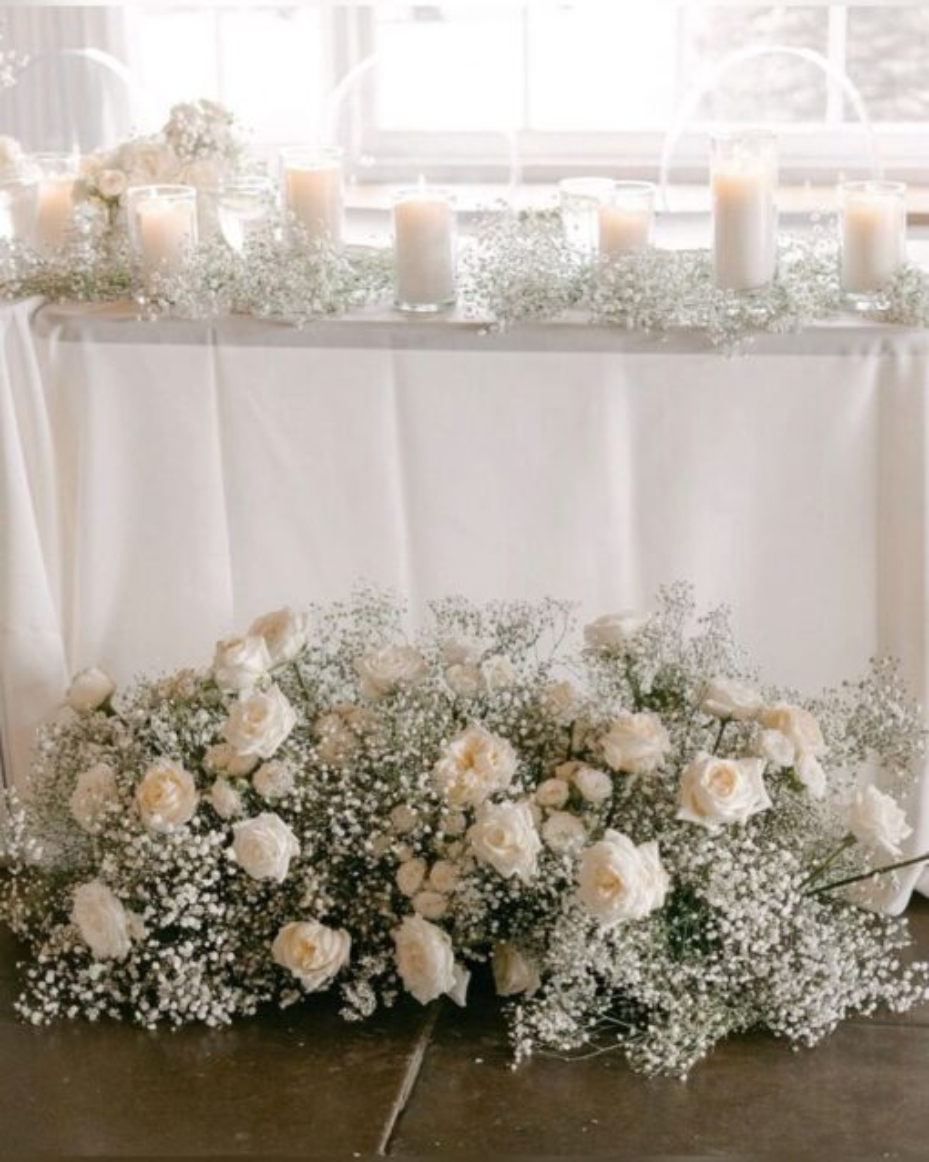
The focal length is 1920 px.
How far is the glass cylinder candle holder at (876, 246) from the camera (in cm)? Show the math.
Endpoints: (869, 181), (869, 309)
True size ≈ 16.5 cm
Size in pixels = 309 - 181 = 128 px
Distance from the camera = focal length × true size / size in pixels = 1920 × 16.5 / 128 = 247.5 cm
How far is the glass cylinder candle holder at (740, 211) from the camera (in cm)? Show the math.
Endpoints: (744, 132), (744, 292)
True size ≈ 20.7 cm
Size in pixels = 292 - 132 = 160 px
Distance from the camera = focal length × true size / size in pixels = 1920 × 20.7 / 160 = 248.4 cm
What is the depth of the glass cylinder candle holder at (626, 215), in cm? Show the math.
Endpoints: (621, 182), (621, 256)
True size ≈ 9.8 cm
Size in pixels = 256 - 182 = 74 px
Distance from the camera = focal length × true size / size in pixels = 1920 × 9.8 / 74 = 254.3 cm
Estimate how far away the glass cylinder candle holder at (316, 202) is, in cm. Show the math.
Endpoints: (315, 148), (315, 240)
True size ≈ 12.8 cm
Size in pixels = 240 - 148 = 92 px
Distance from the camera = focal length × true size / size in pixels = 1920 × 12.8 / 92 = 267.1 cm
